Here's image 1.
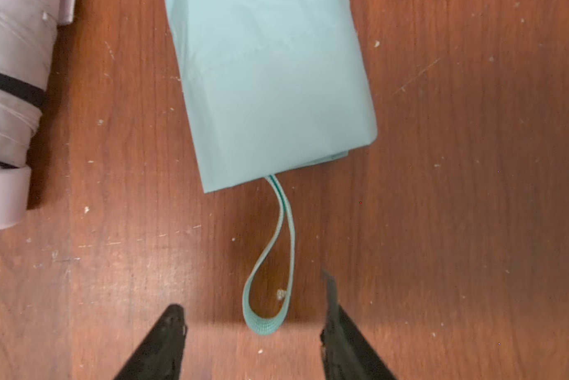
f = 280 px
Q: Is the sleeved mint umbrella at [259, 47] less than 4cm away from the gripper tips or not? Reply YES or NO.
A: NO
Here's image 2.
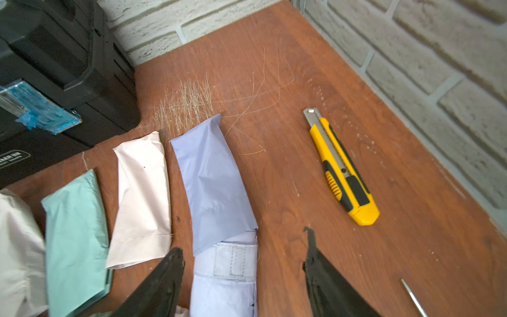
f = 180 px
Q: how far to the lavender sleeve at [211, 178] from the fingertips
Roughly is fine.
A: Something like 14cm.
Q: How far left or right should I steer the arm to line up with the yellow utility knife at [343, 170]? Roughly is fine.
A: Roughly 12cm right.
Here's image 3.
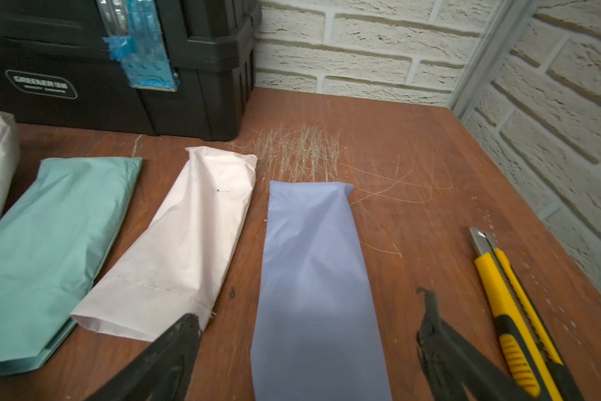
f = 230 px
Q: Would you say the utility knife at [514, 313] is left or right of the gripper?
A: I'd say right.
